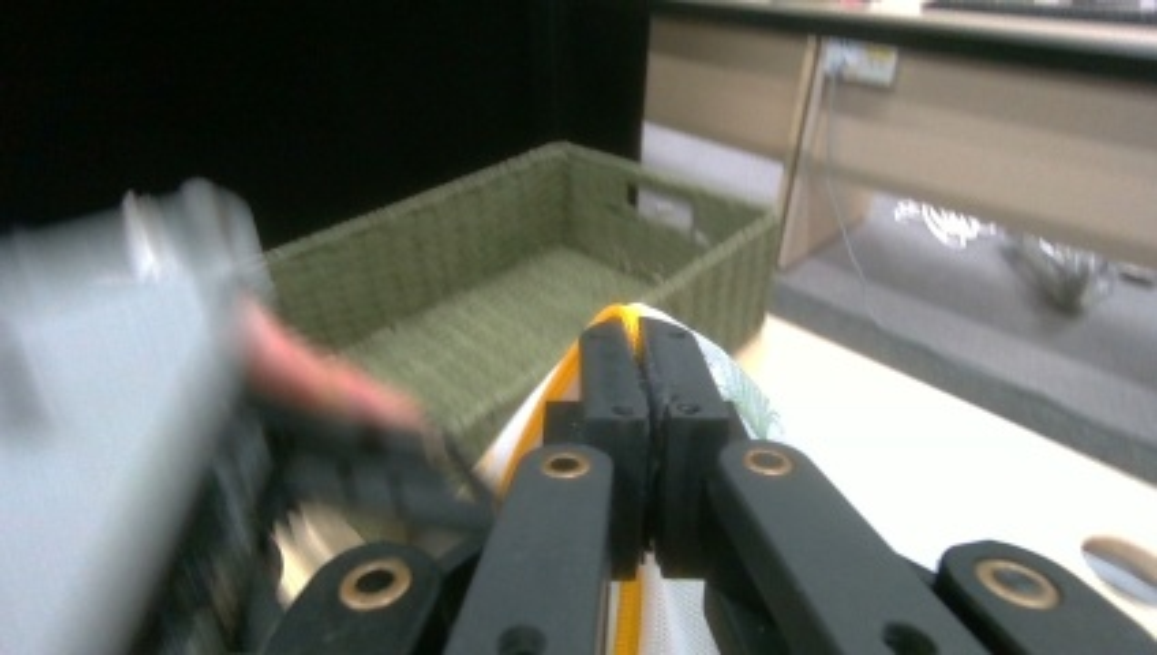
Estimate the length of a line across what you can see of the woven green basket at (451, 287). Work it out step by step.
Actual size: about 37.1 cm
Edges: (355, 359), (756, 207)
Size in pixels = sqrt((756 - 355)^2 + (359 - 207)^2) = 429 px
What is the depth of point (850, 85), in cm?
148.0
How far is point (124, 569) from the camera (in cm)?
9.1
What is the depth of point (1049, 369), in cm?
150.4
